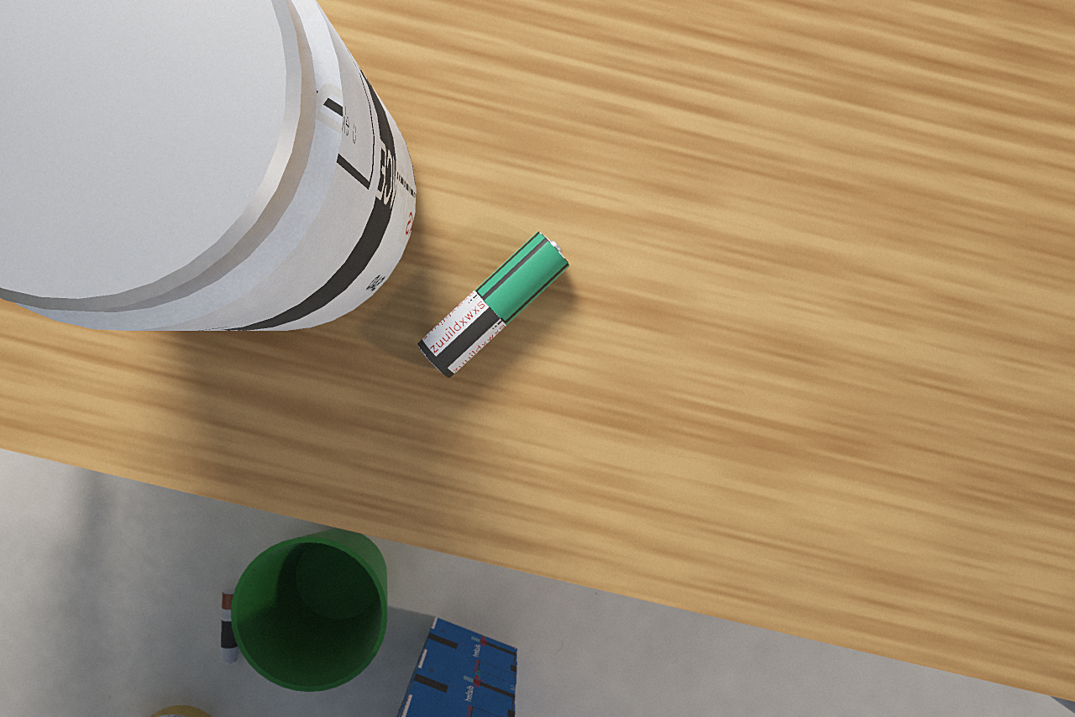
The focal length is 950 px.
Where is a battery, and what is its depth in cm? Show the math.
Pixel: (494, 304)
Opposite edges: (432, 362), (557, 244)
Size in the image = sqrt((557 - 432)**2 + (362 - 244)**2) = 172 px
Actual size ~ 5.0 cm
Depth = focal length * actual size / size in the image = 950 * 5.0 / 172 = 27.6 cm
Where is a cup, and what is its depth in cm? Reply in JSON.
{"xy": [312, 609], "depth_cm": 60.0}
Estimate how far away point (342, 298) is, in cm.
25.4
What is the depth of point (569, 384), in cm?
29.3
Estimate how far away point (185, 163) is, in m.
0.15
